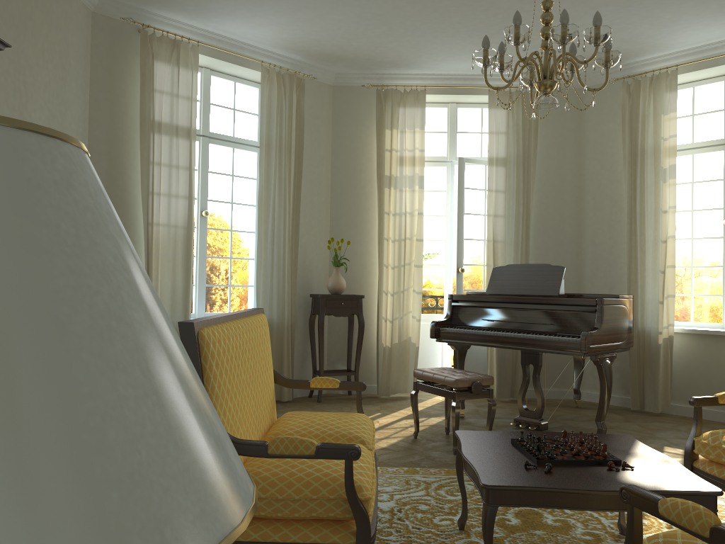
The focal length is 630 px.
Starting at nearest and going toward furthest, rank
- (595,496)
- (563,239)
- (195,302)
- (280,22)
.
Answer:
(595,496) → (280,22) → (195,302) → (563,239)

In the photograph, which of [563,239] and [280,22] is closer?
[280,22]

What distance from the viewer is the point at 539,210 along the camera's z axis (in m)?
7.06

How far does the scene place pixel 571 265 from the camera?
704 centimetres

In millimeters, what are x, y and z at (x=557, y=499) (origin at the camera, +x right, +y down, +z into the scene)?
(717, 837, 2309)

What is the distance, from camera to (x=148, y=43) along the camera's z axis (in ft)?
17.9

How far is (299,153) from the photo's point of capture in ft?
21.6

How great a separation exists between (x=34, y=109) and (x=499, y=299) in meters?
3.92

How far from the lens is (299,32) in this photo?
5933mm

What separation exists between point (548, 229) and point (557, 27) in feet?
14.5

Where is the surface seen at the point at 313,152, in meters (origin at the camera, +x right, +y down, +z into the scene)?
(-0.55, -1.32, 6.96)

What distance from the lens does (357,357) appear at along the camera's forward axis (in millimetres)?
6700

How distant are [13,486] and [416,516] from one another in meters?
3.38

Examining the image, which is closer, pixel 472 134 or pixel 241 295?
pixel 241 295

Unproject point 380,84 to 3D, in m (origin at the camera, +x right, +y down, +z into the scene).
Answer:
(0.20, -2.12, 7.12)

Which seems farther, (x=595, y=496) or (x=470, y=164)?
(x=470, y=164)

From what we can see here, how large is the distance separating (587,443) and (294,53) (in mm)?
5032

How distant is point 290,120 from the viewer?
21.3ft

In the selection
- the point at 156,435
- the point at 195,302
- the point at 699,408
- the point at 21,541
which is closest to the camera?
the point at 21,541

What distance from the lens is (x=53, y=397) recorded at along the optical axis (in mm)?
211

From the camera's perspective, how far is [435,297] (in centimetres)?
739

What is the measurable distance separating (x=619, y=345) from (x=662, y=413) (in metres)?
1.83

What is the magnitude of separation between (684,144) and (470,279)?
2624 mm
